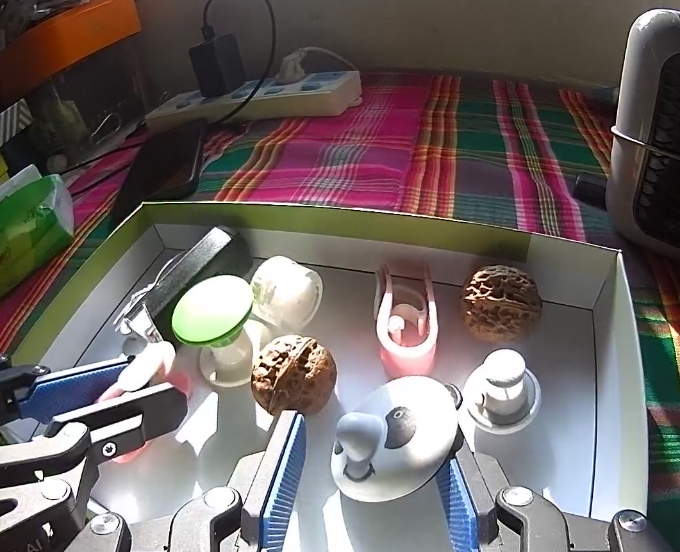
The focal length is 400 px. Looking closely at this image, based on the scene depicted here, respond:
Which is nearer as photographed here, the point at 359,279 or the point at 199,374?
the point at 199,374

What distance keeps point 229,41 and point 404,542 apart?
0.464 meters

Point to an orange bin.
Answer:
[66, 35]

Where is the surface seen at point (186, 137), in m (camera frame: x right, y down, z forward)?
(-0.151, -0.139, 0.353)

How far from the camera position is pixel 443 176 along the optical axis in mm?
243

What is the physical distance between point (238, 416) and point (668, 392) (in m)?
0.176

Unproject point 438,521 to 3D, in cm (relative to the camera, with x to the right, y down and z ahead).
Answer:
(3.0, 7.5, 10.2)

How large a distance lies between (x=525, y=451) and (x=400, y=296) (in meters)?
0.073

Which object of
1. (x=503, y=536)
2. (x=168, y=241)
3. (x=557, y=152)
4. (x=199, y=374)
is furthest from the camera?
(x=557, y=152)

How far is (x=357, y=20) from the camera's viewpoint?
41.5 cm

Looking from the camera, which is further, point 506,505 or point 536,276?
point 536,276

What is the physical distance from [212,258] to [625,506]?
0.588 feet

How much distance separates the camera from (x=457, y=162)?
0.251 m

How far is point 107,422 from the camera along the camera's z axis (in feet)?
0.349

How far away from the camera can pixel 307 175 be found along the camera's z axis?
0.865 feet

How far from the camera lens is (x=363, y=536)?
0.102 metres

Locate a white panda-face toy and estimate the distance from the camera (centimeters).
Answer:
(399, 445), 9.0 centimeters

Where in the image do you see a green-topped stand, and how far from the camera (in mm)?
(213,310), 140 mm

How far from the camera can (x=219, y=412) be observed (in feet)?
0.469

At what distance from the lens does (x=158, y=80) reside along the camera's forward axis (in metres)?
0.522
